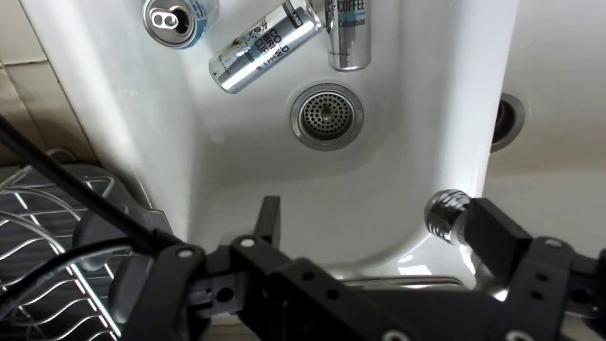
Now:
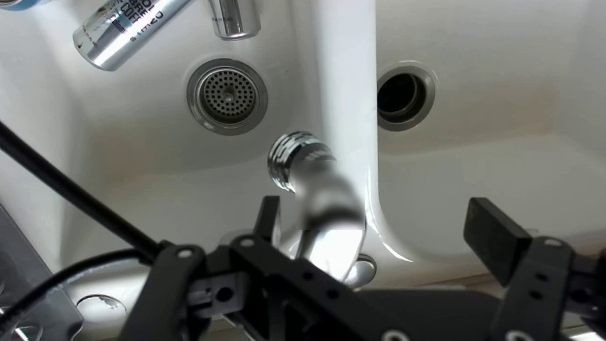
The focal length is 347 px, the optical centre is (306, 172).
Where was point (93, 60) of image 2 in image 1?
[222, 84]
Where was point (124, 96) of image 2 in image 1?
[237, 113]
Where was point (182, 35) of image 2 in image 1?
[295, 62]
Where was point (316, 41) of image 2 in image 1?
[445, 91]
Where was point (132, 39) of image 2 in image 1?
[259, 68]
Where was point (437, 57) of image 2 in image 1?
[532, 86]
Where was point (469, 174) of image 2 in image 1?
[554, 204]
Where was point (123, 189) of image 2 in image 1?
[226, 193]
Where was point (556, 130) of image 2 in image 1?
out of view
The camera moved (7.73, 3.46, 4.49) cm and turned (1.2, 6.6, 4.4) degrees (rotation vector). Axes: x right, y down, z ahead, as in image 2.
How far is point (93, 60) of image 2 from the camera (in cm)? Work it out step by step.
Same point in image 1: (222, 84)
Lens distortion: small
With the camera's turn undone = (222, 84) rotated by (-1.2, -6.6, -4.4) degrees = (172, 97)
Disparity in x = 172 − 93 = 79 px
Pixels from centre = 172 − 306 = -134 px
Depth = (focal length × move right − pixels from centre × move ahead) / disparity = (347 × 7.73 − (-134) × 4.49) / 79 = (2682.31 − (-601.66)) / 79 = 3283.97 / 79 = 41.6 cm
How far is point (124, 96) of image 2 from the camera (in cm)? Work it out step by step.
Same point in image 1: (237, 113)
Lens distortion: small
With the camera's turn undone = (237, 113) rotated by (-1.2, -6.6, -4.4) degrees = (190, 126)
Disparity in x = 190 − 124 = 66 px
Pixels from centre = 190 − 306 = -116 px
Depth = (focal length × move right − pixels from centre × move ahead) / disparity = (347 × 7.73 − (-116) × 4.49) / 66 = (2682.31 − (-520.84)) / 66 = 3203.15 / 66 = 48.5 cm
